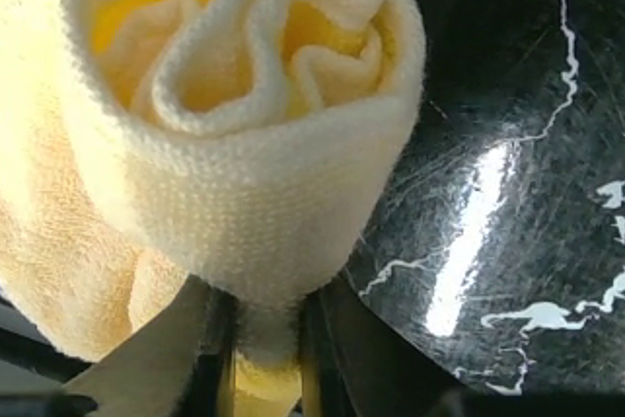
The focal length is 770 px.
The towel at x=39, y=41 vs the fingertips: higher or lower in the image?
Higher.
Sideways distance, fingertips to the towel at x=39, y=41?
0.043 meters to the left.
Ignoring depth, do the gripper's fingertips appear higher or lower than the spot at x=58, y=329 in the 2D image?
Higher.
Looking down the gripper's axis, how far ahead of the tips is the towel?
0.028 meters.
